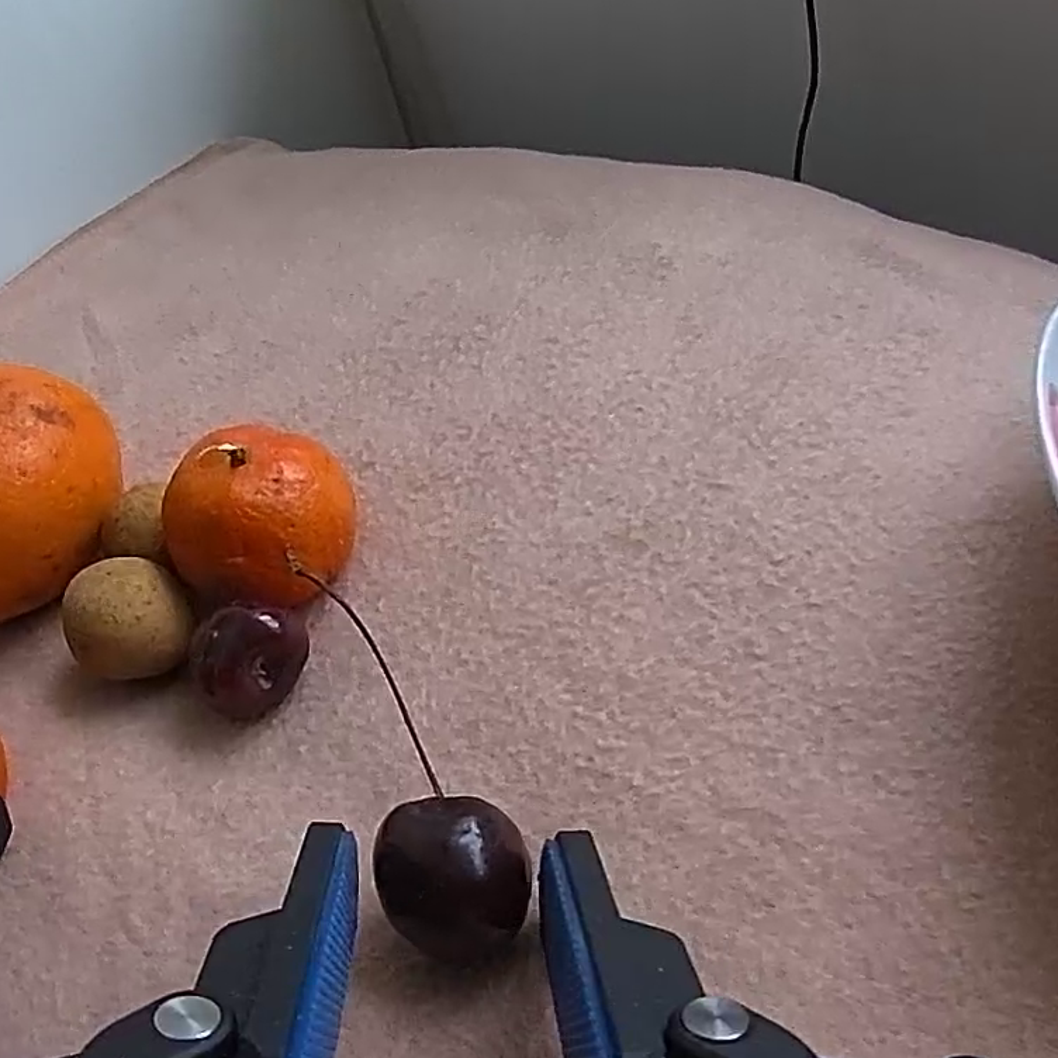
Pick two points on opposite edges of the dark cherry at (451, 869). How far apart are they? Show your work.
True span ≈ 2.4 cm
Edge pixels: (451, 795), (451, 963)
Span in the image = 963 - 795 = 168 px
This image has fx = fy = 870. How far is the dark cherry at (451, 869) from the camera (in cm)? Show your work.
Depth = focal length · true span / span in the image = 870 · 2.4 / 168 = 12.4 cm
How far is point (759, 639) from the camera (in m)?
0.148
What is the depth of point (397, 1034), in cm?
11.9
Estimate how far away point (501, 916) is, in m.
0.117
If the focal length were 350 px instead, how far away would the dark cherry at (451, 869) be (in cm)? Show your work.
Depth = focal length · true span / span in the image = 350 · 2.4 / 168 = 5.0 cm
